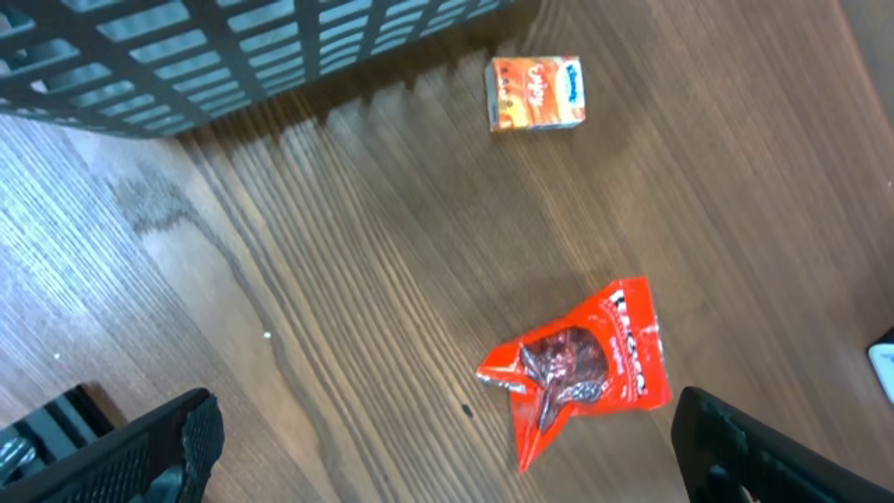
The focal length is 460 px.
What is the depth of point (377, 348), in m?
0.351
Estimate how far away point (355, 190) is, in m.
0.345
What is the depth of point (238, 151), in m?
0.326
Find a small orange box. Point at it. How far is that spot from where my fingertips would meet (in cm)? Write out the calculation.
Where the fingertips would meet: pixel (443, 413), depth ~ 9.5 cm
Small orange box: pixel (535, 84), depth ~ 34.6 cm
Forward = object depth - fingertip depth = 34.6 - 9.5 = 25.1 cm
Right of the fingertips ~ 6.8 cm
Down from the fingertips ~ -16.2 cm
Total distance = sqrt(forward**2 + right**2 + down**2) = sqrt(25.1**2 + 6.8**2 + (-16.2)**2) = 30.6 cm
